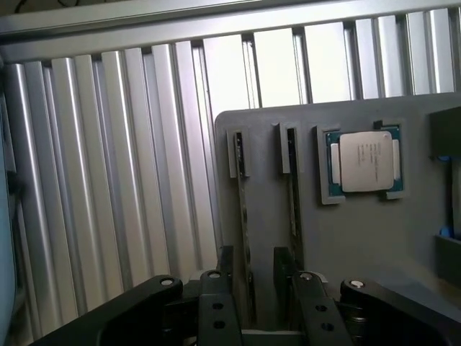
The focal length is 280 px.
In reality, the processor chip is 1.5 in wide.
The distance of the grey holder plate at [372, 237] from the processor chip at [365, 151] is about 2.7 in.
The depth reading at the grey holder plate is 8.5 in.
